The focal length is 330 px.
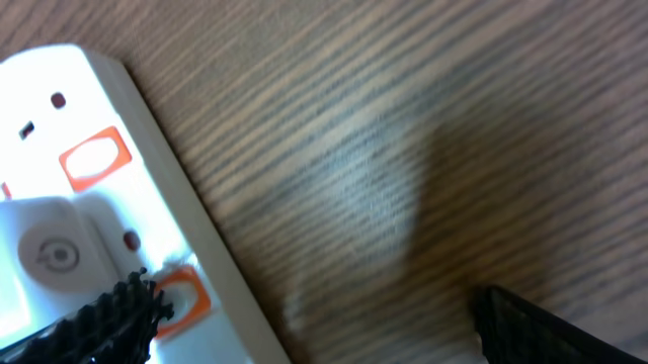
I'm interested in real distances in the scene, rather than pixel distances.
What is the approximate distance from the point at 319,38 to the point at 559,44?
0.071 meters

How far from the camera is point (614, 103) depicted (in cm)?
8.8

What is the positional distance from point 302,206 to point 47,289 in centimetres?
7.1

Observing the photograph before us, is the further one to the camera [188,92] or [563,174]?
[188,92]

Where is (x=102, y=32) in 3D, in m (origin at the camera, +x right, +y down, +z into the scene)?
(-0.091, -0.061, 0.135)

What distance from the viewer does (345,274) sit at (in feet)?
0.362

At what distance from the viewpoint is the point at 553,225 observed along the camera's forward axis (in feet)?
0.306

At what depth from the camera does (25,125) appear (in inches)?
4.47

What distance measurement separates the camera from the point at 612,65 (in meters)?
0.088

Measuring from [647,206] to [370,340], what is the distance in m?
0.088

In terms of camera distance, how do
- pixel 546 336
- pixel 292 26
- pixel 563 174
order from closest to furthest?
pixel 546 336, pixel 563 174, pixel 292 26

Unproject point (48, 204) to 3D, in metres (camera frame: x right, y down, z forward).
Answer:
(-0.074, 0.007, 0.089)

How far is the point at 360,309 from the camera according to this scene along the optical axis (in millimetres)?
109

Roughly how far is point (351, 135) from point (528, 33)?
2.29 inches

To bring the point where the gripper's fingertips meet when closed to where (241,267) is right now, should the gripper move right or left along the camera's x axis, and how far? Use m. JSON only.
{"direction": "left", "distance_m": 0.029}

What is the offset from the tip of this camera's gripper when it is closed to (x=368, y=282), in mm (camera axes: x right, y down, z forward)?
(16, -1, 14)

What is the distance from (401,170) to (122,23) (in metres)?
0.126

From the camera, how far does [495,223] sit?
9.7 cm

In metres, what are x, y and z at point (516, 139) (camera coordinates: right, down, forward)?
(0.057, -0.012, 0.095)

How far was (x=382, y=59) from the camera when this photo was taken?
105 millimetres

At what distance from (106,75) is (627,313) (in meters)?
0.180

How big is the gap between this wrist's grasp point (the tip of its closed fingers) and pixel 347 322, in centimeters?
2.3

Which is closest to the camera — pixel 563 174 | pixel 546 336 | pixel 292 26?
pixel 546 336

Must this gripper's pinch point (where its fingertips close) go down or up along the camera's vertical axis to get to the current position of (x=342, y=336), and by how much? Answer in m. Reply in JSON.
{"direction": "down", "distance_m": 0.018}

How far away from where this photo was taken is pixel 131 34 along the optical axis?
0.131 m
